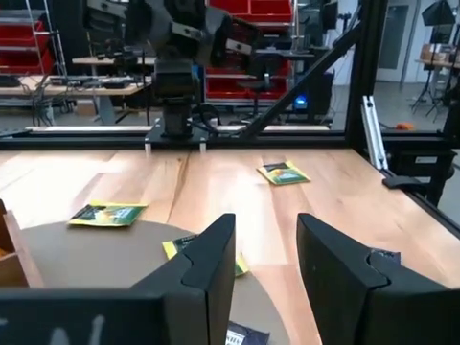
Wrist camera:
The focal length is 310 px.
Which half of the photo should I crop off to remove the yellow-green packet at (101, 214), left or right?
left
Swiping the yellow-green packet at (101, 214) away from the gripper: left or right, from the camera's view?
left
